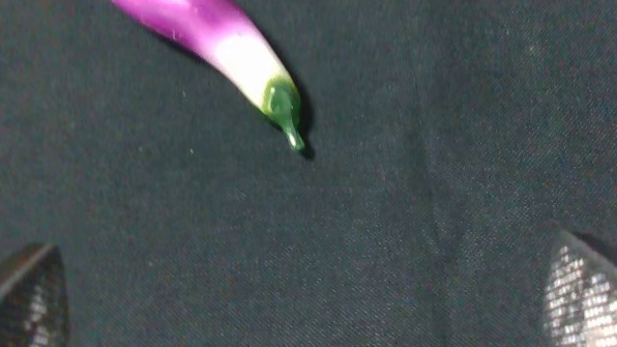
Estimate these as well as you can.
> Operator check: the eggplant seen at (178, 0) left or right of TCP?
left
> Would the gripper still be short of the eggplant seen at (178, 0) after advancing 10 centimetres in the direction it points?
yes
